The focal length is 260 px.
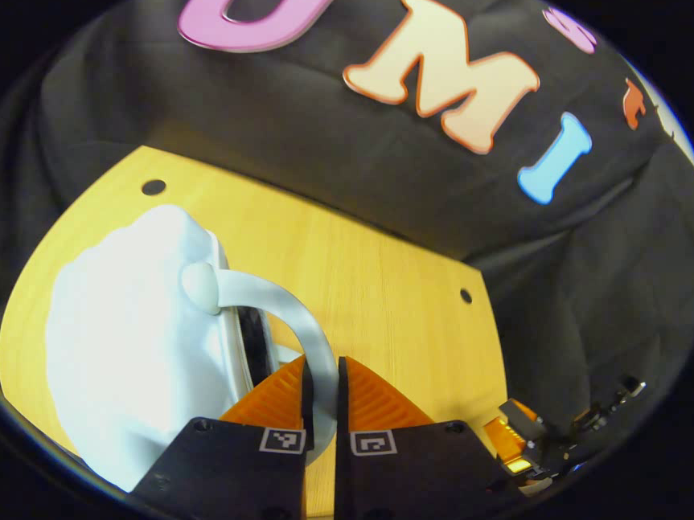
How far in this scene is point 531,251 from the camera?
721 mm

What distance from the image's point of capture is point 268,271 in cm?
43.1

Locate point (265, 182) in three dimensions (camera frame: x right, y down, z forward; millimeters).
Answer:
(-187, -206, 550)

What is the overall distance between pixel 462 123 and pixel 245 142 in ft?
1.447

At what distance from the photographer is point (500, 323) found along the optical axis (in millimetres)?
844

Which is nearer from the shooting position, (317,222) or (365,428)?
(365,428)

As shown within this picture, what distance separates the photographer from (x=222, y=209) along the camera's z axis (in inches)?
18.00

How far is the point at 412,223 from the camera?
0.633 metres

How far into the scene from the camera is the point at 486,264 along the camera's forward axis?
783 millimetres

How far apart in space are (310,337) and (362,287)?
398 mm

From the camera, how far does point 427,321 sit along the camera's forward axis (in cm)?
54.9

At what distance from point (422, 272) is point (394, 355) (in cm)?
28.4

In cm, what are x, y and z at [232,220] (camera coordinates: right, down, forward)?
(-22.0, -8.6, 45.4)

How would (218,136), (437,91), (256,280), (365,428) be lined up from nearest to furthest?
1. (365,428)
2. (256,280)
3. (437,91)
4. (218,136)

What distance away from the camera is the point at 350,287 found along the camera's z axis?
0.501 metres

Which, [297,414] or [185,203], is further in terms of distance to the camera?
[185,203]

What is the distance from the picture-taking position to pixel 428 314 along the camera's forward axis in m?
0.564

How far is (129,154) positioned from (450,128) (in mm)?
722

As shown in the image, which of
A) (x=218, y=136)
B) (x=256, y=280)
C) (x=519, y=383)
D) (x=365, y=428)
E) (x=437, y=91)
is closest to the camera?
(x=365, y=428)

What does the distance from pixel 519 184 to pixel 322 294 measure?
55.3 cm

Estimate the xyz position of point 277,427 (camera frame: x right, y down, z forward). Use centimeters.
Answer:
(-2.3, 6.6, 6.9)

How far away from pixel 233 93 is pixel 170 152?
0.256m

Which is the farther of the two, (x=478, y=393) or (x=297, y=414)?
(x=478, y=393)
